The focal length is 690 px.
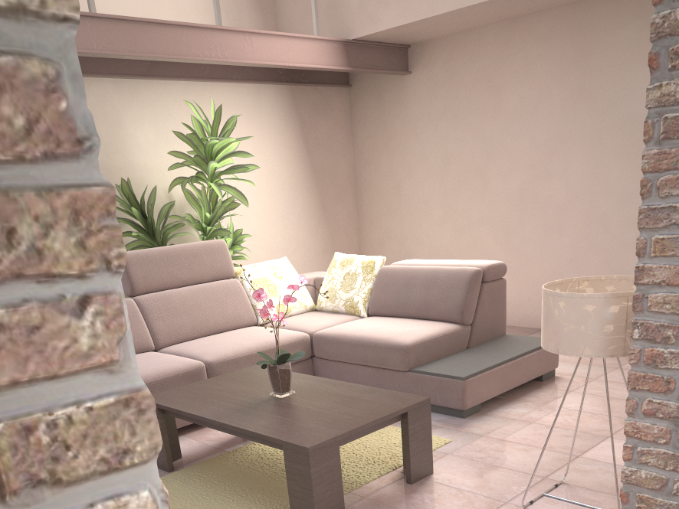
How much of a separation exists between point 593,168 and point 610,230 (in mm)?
446

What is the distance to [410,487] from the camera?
110 inches

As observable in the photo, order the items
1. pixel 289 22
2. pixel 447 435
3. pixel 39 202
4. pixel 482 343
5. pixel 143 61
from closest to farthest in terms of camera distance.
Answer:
pixel 39 202, pixel 447 435, pixel 482 343, pixel 143 61, pixel 289 22

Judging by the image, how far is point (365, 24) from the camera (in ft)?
19.0

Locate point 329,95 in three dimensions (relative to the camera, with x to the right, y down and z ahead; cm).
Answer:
(-8, -134, 675)

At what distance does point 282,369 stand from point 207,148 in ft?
7.64

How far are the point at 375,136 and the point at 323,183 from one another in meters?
0.61

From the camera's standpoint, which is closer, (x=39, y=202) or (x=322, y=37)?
(x=39, y=202)

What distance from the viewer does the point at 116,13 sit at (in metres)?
5.45

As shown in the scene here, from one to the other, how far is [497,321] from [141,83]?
3.05 metres

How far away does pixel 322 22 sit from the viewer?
6.10m

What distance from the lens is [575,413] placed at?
3.55m

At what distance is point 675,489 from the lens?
1.99 m

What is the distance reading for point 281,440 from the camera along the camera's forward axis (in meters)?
2.51

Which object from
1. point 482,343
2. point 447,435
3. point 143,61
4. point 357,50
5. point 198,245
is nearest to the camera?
point 447,435

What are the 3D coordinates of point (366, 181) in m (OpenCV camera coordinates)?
(0.25, -0.64, 6.88)

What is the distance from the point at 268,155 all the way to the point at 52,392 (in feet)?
19.2

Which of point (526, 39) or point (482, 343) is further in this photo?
point (526, 39)

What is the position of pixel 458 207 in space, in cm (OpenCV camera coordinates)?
(100, -38, 616)

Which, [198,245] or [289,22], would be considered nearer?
[198,245]

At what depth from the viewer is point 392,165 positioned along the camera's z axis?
21.8ft

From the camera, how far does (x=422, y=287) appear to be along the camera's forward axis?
4449 millimetres

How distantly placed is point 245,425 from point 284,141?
399 cm
